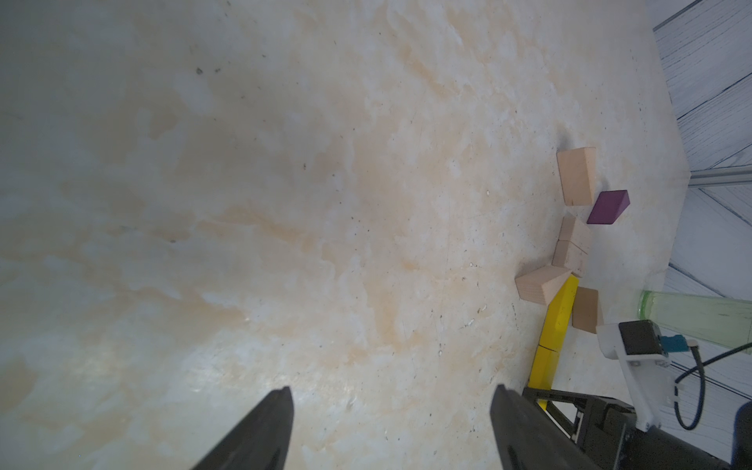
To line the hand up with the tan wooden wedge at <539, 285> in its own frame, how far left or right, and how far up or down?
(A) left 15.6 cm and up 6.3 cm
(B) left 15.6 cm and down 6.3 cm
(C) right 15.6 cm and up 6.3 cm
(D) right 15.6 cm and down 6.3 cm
(D)

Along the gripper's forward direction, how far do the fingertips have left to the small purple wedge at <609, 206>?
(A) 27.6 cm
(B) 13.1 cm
(A)

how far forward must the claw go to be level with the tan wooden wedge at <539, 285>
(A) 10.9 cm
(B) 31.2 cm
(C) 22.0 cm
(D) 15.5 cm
(D)

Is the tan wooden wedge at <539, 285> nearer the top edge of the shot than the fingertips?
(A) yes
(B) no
(A)

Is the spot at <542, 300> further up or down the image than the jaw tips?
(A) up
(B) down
(A)

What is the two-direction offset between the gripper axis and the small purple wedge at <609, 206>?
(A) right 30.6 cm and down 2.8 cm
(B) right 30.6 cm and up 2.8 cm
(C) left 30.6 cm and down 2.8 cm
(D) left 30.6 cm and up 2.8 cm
(A)

